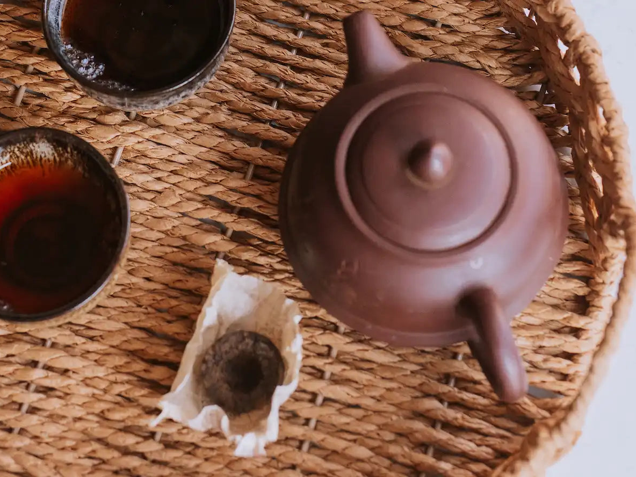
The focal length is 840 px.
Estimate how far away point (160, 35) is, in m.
0.303
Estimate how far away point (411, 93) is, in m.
0.250
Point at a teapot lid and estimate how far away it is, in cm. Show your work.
Position in the image: (425, 164)
Endpoints: (399, 87), (453, 248)
Size in pixels = √((453 − 399)² + (248 − 87)²) = 170 px
Actual size ≈ 4.9 cm
Distance = focal length × actual size ÷ size in pixels = 840 × 4.9 ÷ 170 = 24.2 cm
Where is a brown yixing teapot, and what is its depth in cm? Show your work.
Position in the image: (425, 205)
Endpoints: (344, 21), (508, 398)
Size in pixels = √((508 − 344)² + (398 − 21)²) = 411 px
Actual size ≈ 12.2 cm
Distance = focal length × actual size ÷ size in pixels = 840 × 12.2 ÷ 411 = 24.9 cm
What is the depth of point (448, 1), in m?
0.320
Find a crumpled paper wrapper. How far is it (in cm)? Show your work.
Position in the image: (216, 322)
Endpoints: (236, 455), (255, 277)
Size in pixels = √((255 − 236)² + (455 − 277)²) = 179 px
Actual size ≈ 6.2 cm
Distance = focal length × actual size ÷ size in pixels = 840 × 6.2 ÷ 179 = 29.1 cm
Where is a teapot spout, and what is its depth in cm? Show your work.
Position in the image: (369, 49)
Endpoints: (355, 13), (380, 77)
Size in pixels = √((380 − 355)² + (77 − 13)²) = 69 px
Actual size ≈ 2.2 cm
Distance = focal length × actual size ÷ size in pixels = 840 × 2.2 ÷ 69 = 26.8 cm
